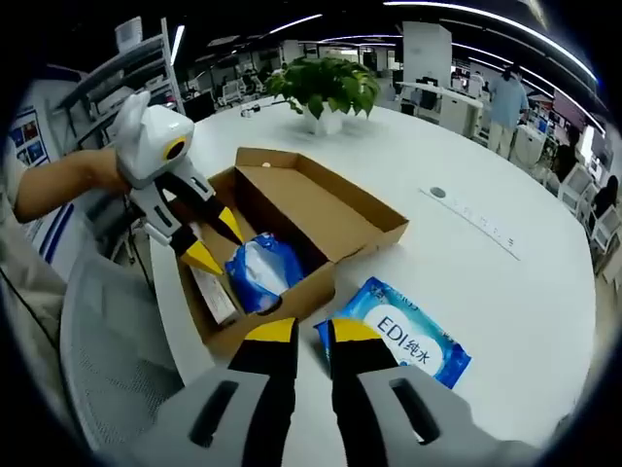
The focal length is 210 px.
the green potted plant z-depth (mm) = 518
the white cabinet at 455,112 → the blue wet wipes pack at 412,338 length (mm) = 3109
